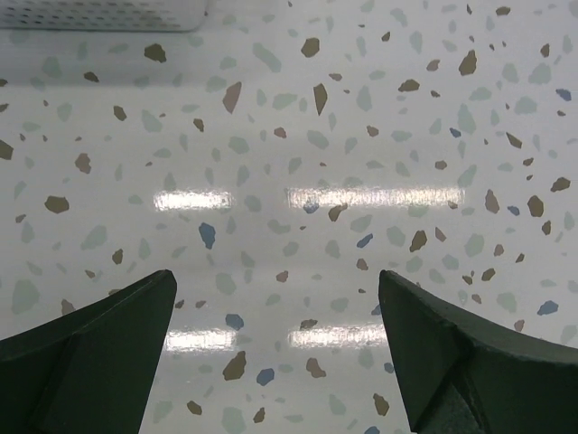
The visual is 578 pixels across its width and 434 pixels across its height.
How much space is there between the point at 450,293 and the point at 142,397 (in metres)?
0.258

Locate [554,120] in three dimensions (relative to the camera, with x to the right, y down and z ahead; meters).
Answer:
(0.232, -0.089, 0.311)

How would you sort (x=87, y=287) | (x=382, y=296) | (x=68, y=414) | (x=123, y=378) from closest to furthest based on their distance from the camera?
(x=68, y=414) → (x=123, y=378) → (x=382, y=296) → (x=87, y=287)

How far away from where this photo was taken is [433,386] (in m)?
0.093

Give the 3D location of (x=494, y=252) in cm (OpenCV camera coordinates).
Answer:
(17.2, 2.8, 30.1)

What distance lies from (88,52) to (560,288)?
0.449 m

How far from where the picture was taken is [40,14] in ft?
0.817

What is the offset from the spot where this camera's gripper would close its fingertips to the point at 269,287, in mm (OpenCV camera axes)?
(-13, 31, 140)

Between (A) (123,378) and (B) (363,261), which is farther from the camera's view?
(B) (363,261)

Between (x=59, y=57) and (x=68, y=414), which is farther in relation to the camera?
(x=59, y=57)

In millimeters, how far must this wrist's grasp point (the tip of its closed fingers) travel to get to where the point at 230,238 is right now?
148

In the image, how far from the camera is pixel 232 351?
11.20 inches

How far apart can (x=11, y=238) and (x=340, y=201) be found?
0.879 feet

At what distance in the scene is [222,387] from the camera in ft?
0.927

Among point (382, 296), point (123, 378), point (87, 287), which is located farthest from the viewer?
point (87, 287)

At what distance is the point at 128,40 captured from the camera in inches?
11.48

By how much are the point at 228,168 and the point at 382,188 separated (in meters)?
0.131

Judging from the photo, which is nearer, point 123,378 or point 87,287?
point 123,378

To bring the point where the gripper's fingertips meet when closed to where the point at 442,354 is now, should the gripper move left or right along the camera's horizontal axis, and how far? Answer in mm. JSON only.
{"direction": "right", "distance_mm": 45}

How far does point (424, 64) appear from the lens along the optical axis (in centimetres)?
30.6

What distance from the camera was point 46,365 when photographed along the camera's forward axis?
2.77 inches

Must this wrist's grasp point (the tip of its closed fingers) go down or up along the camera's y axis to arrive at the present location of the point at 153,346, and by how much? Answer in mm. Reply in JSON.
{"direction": "down", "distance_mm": 20}

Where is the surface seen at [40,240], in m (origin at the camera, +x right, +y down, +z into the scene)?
(-0.205, 0.016, 0.280)

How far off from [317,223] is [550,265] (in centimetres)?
20.8

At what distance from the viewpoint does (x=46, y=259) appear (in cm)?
27.9

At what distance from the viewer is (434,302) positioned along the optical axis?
0.105 meters

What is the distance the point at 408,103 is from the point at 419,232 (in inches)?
4.41
